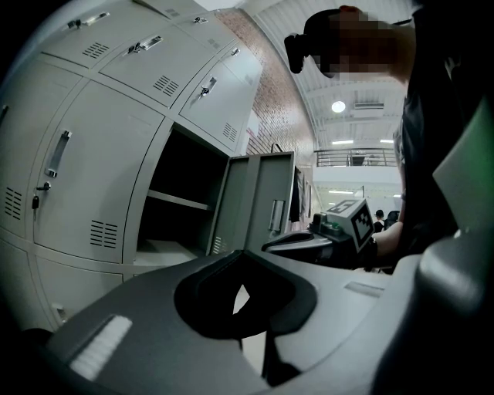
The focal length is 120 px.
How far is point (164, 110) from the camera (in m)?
0.251
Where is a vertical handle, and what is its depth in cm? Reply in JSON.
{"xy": [276, 211], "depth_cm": 33.3}
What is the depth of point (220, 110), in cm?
41.0
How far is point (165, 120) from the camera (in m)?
0.262
